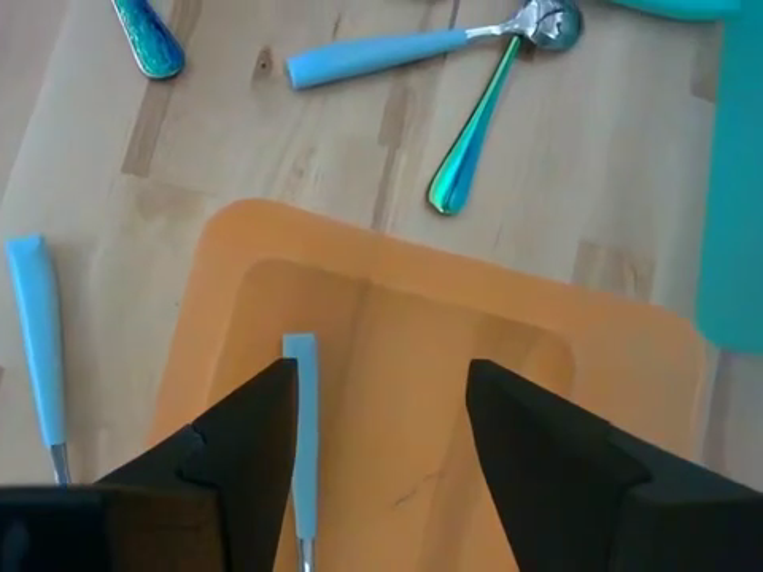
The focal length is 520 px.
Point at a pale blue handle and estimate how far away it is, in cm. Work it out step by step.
Pixel: (350, 57)
Edges: (287, 73), (462, 31)
Apparent size = √((462 − 287)² + (73 − 31)²) = 180 px
Real size ≈ 8.7 cm
Depth = focal length × real size ÷ apparent size = 520 × 8.7 ÷ 180 = 25.1 cm
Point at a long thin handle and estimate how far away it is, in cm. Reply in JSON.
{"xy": [452, 181], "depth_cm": 24.6}
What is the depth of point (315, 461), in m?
0.23
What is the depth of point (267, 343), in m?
0.23
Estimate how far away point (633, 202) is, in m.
0.26
